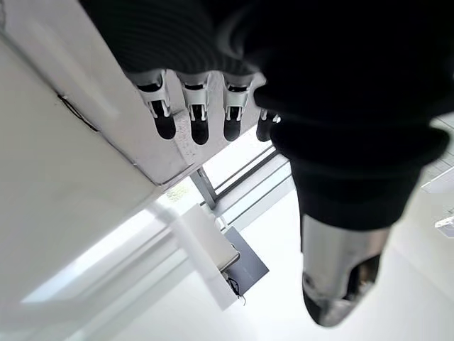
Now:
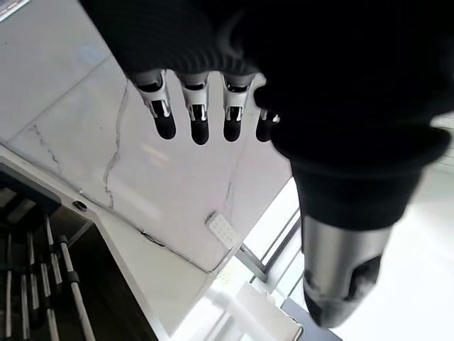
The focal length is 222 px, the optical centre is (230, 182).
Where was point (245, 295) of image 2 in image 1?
[193, 216]
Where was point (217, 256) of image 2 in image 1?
[172, 169]
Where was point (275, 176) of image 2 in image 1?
hidden
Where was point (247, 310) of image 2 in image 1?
[192, 231]
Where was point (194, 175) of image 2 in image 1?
hidden
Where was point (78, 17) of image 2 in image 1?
out of view
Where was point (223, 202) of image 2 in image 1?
hidden
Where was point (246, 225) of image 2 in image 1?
[214, 143]
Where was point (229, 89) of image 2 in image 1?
on the gripper
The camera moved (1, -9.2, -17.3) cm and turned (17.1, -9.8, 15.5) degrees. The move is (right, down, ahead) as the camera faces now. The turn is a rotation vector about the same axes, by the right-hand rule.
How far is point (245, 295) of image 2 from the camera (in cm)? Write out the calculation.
Same point in image 1: (193, 216)
Lens distortion: small
With the camera's turn undone = (193, 216) rotated by (-17.1, 9.8, -15.5) degrees = (250, 292)
Parallax in x = 250 − 245 = 5 px, too small to triangulate
Depth by eye ≈ 106.8 cm
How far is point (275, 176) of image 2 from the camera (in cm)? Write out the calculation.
Same point in image 1: hidden, so can't triangulate
Depth by eye ≈ 108.4 cm
